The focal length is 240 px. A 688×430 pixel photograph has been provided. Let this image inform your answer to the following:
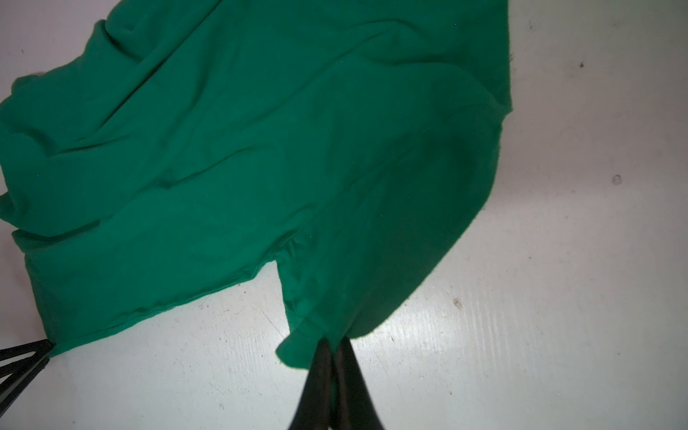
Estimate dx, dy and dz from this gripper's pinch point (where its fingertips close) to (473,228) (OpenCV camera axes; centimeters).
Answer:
(10.6, -4.0, 8.4)

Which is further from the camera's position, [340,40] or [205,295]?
[205,295]

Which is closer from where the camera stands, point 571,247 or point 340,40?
point 571,247

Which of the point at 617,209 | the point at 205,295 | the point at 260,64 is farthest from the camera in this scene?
the point at 205,295

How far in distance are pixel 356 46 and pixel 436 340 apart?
0.737 ft

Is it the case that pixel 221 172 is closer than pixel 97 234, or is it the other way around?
pixel 221 172

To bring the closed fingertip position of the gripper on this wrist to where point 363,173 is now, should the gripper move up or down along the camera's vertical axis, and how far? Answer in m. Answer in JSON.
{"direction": "up", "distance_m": 0.080}

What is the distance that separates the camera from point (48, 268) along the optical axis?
0.311 m

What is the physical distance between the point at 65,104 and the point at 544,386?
0.524m

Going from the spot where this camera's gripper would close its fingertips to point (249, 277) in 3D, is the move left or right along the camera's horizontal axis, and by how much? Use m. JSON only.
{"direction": "left", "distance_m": 0.079}

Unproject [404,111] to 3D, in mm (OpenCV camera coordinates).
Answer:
(55, -72, 182)

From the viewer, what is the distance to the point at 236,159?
0.227 m

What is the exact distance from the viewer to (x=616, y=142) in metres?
0.153

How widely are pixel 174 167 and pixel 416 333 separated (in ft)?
0.890

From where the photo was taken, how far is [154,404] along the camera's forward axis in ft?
0.933

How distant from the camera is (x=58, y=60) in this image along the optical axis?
11.74 inches

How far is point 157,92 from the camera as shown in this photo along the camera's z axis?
0.785 ft

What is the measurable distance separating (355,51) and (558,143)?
0.155 meters

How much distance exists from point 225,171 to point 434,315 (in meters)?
0.219

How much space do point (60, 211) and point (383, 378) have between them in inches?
16.35

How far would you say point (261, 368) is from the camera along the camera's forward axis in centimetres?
23.9

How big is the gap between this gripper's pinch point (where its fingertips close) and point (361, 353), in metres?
0.133

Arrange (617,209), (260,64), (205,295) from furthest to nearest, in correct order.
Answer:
(205,295)
(260,64)
(617,209)

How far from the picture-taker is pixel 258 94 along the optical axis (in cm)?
21.5

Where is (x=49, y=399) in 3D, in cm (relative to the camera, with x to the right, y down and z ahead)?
(-40.5, 25.0, 34.5)

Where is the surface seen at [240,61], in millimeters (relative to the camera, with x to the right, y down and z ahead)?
(-82, -129, 218)

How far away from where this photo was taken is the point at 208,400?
0.855 feet
